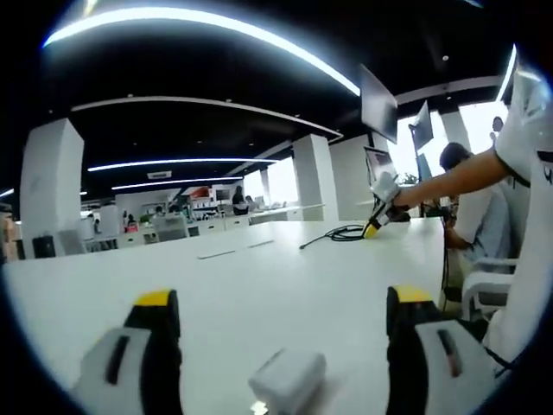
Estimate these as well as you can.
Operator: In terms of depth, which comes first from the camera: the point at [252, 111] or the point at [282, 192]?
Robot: the point at [252, 111]
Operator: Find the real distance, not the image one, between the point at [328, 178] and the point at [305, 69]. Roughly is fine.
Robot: ~10 feet
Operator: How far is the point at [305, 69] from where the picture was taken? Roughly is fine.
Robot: ~7 feet
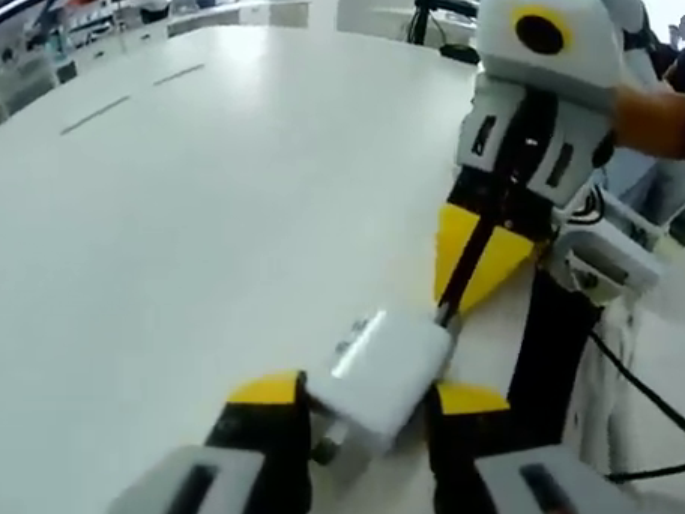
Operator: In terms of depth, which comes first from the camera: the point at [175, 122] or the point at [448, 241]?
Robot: the point at [448, 241]
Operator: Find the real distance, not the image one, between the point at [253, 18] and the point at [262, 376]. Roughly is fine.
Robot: ~11 feet
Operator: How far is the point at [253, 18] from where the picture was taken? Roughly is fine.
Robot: ~8 feet
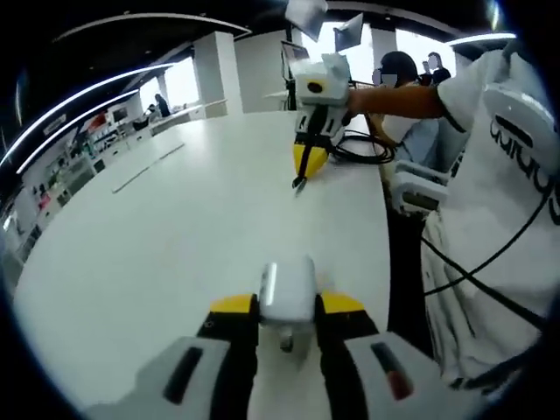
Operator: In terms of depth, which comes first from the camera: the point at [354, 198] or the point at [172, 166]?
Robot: the point at [354, 198]
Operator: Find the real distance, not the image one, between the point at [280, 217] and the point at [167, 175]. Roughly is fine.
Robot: ~1 foot
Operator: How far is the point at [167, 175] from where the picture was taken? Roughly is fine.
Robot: ~1 foot
